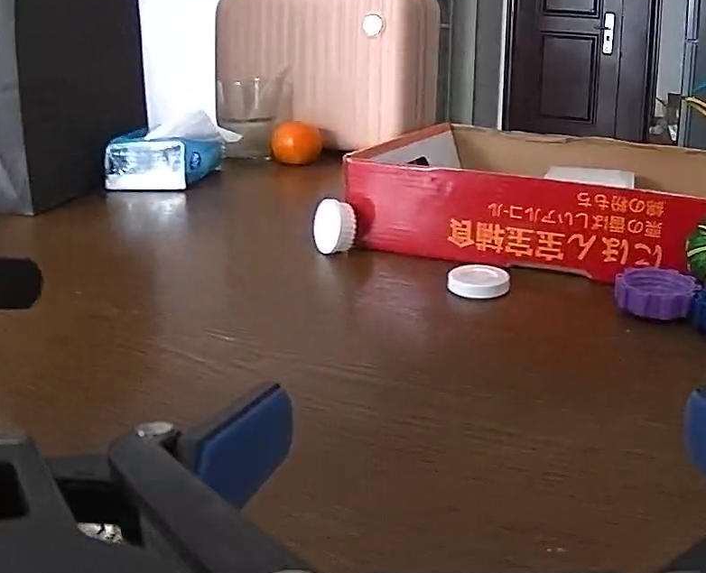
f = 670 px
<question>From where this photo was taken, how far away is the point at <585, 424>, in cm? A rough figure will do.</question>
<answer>approx. 28 cm</answer>
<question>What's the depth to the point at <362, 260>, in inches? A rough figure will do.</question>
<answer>approx. 20 in</answer>
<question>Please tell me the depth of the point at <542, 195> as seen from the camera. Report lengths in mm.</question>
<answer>approx. 433 mm</answer>
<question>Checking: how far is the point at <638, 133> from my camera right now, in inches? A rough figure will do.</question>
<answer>approx. 178 in</answer>
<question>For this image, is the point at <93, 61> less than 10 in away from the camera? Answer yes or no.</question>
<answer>no</answer>
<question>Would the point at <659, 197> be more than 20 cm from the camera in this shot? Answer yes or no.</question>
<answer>yes</answer>
